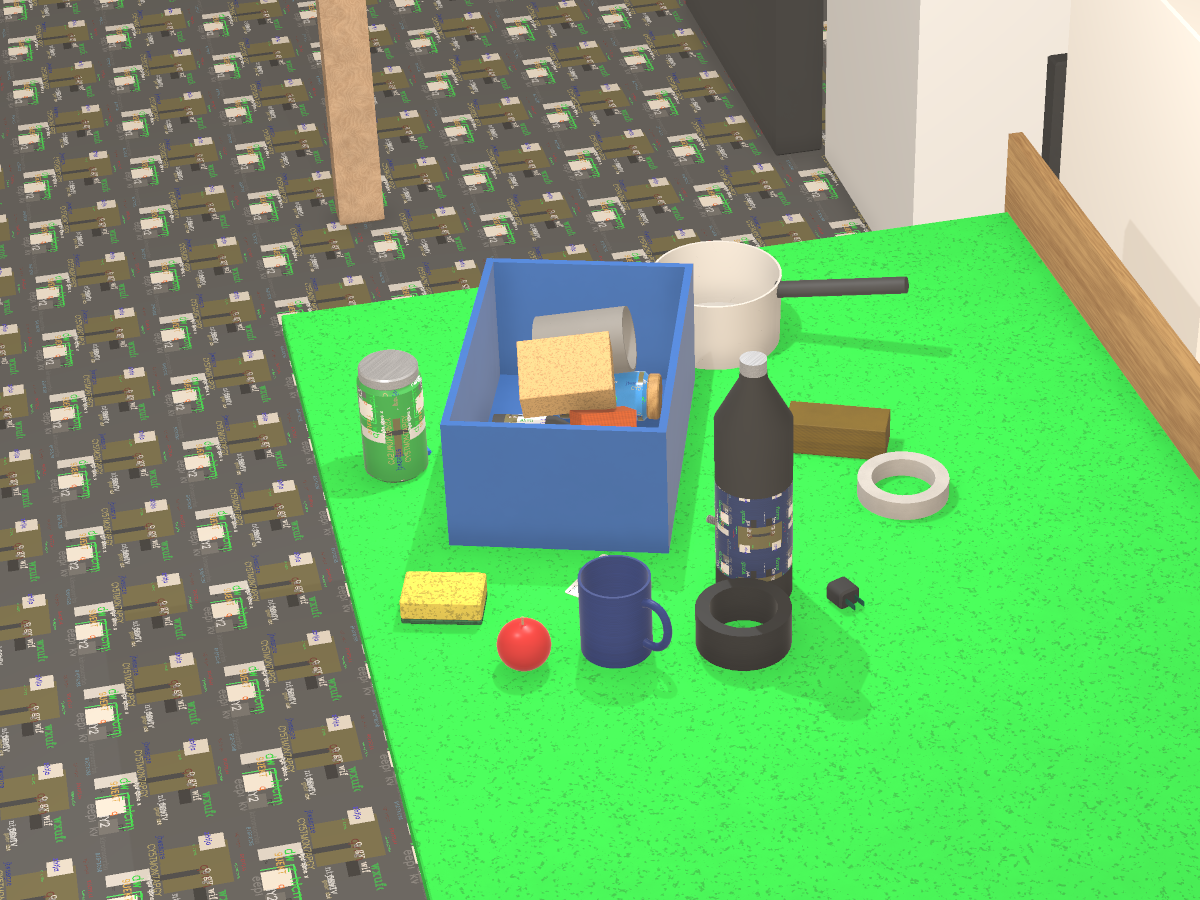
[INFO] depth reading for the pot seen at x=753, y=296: 3.7 m
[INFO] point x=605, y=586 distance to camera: 3.1 m
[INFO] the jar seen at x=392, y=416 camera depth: 3.4 m
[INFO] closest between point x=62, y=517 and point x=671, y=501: point x=671, y=501
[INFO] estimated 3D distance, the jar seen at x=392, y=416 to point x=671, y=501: 0.4 m
